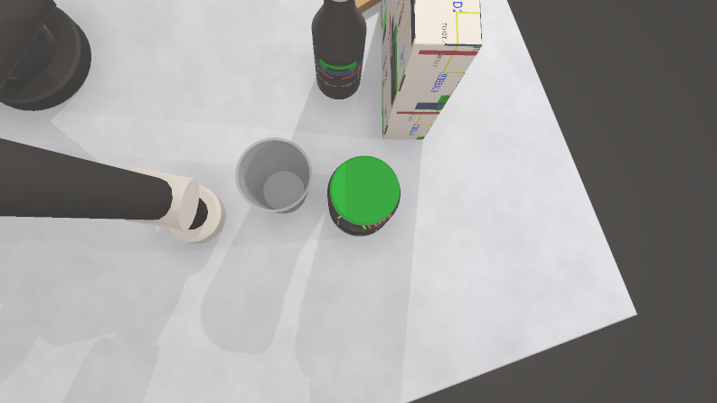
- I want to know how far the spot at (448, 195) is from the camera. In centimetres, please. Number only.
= 65.1
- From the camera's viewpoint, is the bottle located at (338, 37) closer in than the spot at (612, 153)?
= Yes.
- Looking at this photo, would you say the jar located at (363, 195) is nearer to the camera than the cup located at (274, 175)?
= Yes.
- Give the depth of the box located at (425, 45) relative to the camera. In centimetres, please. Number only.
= 39.1
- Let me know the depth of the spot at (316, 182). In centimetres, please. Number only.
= 64.6
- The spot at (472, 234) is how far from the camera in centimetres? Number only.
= 64.4
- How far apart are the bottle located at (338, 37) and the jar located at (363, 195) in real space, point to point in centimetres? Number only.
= 16.6
